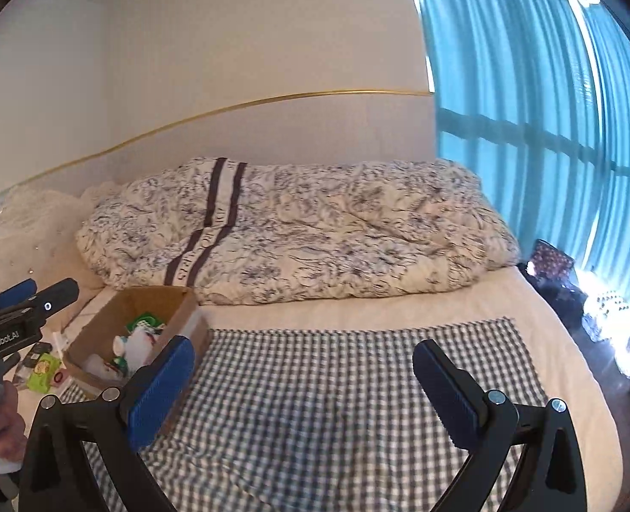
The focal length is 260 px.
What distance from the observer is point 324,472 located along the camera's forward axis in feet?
0.937

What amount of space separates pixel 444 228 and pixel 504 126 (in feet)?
3.562

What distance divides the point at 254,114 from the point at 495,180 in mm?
1414

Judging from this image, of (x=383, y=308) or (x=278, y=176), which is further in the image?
(x=278, y=176)

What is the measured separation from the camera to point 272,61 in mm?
1066

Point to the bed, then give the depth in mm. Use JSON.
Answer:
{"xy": [390, 309], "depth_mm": 598}

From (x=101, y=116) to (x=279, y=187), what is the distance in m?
1.527

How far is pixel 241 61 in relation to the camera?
1.071m

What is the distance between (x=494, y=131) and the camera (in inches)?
44.13

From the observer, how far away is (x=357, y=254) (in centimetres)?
68.6

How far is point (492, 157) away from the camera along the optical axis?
3.926 feet

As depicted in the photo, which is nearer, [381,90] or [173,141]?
[381,90]

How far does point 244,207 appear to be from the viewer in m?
0.998

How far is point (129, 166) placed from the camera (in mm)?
1367

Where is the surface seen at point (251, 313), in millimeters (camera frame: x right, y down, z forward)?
(-162, 147, 647)

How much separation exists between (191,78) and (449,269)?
154.7 cm

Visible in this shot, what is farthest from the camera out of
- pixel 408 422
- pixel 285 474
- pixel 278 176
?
pixel 278 176

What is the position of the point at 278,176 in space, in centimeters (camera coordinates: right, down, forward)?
(-15.2, -33.8, 107.4)
